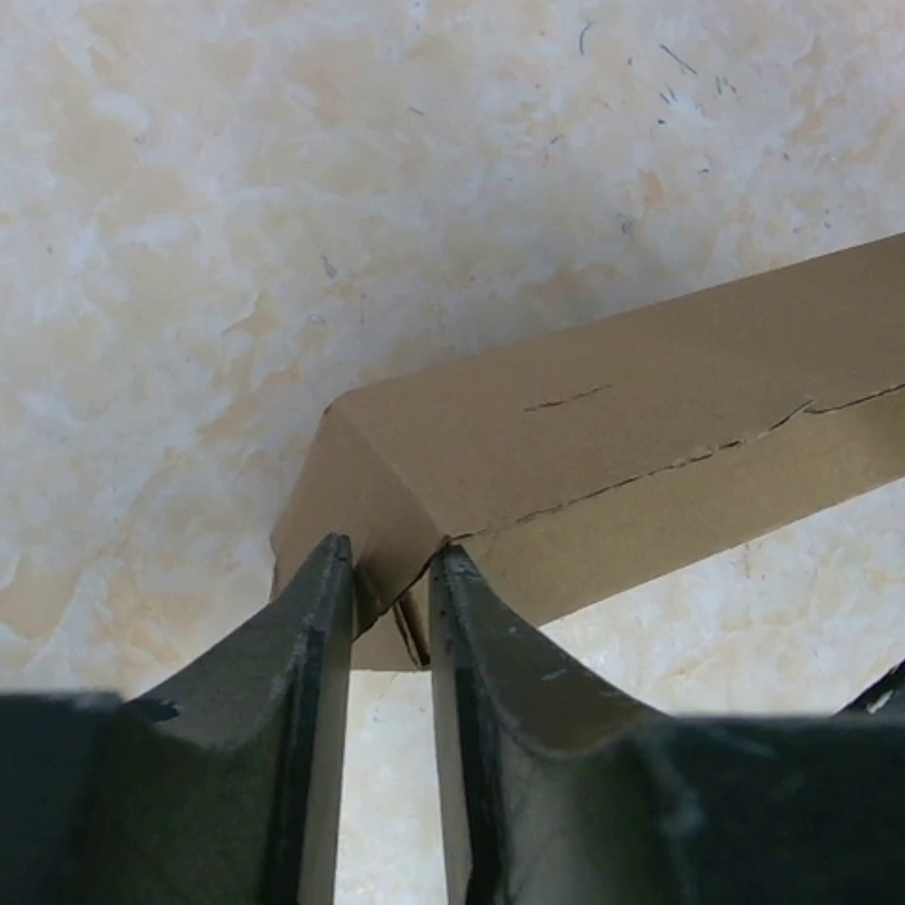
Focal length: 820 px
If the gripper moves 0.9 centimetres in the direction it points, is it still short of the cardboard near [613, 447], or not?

yes

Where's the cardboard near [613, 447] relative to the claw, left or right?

The answer is right.

